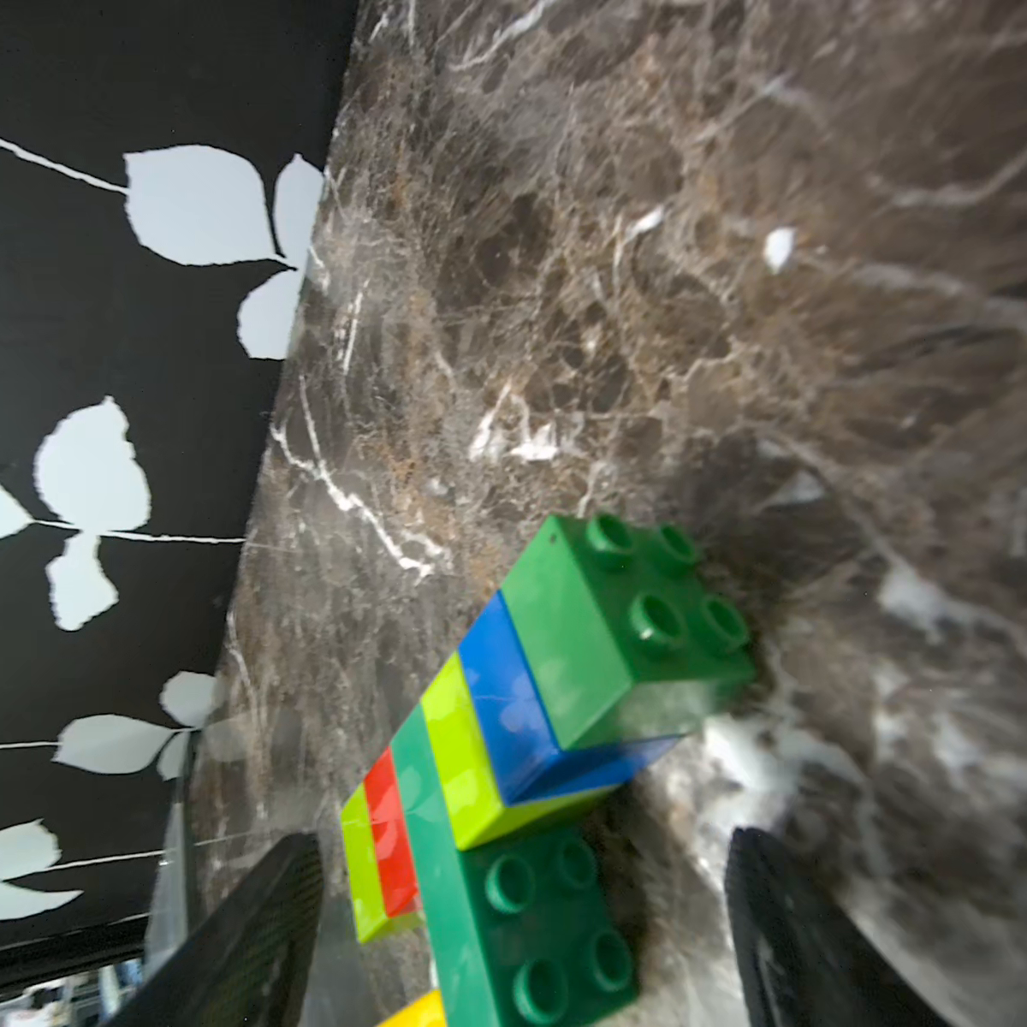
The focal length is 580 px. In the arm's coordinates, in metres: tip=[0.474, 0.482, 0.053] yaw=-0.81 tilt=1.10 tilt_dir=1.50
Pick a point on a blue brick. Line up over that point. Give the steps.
Blue brick: at (537, 772)
Where the gripper would land: (652, 829)
Error right in the image: about 0.003 m
Error up in the image: about 0.012 m
Image right, in the arm's axes = (cos(yaw), sin(yaw)) = (cos(-0.81), sin(-0.81)) = (0.689, -0.724)
Image up, in the arm's axes = (-sin(yaw), cos(yaw)) = (0.724, 0.689)
Move = error right * image right + error up * image up = 0.003 * (0.689, -0.724) + 0.012 * (0.724, 0.689) = (0.011, 0.006) m
New position = tip + move = (0.474, 0.482) + (0.011, 0.006) = (0.485, 0.488) m
Distance to move = sqrt(0.011^2 + 0.006^2) = 0.013 m
Lined up to begin with (within 0.02 m)? 0.013 < 0.02, so yes
